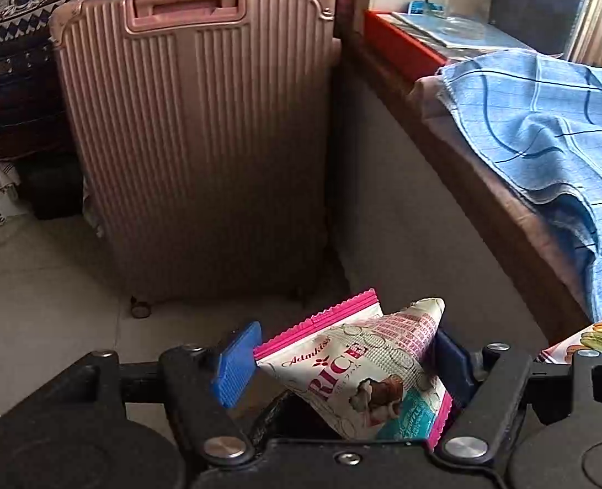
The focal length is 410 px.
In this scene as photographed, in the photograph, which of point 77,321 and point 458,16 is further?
point 77,321

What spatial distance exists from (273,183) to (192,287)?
14.07 inches

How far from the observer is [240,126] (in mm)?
693

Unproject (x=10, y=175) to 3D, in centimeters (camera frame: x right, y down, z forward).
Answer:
(-99.7, -21.8, 113.0)

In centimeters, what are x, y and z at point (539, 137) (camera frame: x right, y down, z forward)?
(23.9, -10.8, 35.6)

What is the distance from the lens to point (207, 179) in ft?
2.50

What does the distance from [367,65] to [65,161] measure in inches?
38.41

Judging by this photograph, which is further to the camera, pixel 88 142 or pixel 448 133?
pixel 88 142

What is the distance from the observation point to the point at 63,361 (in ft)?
2.95

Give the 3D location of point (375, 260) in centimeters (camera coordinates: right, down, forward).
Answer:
(14.1, 3.0, 77.8)

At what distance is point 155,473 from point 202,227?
81.2cm

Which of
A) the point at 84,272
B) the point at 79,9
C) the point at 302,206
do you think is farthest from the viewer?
the point at 84,272

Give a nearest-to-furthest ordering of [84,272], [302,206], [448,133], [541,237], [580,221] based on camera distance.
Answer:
1. [580,221]
2. [541,237]
3. [448,133]
4. [302,206]
5. [84,272]

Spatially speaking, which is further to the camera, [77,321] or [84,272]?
[84,272]

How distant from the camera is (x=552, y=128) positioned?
0.39m

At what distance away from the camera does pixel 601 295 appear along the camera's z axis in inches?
9.22

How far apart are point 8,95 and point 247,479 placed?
1.31 m

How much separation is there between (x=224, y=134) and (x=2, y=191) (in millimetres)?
1061

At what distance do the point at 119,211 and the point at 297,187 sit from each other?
14.49 inches

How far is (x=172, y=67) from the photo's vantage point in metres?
0.60

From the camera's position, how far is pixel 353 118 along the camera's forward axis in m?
0.75

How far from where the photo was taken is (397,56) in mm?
532

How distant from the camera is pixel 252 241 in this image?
0.89 meters
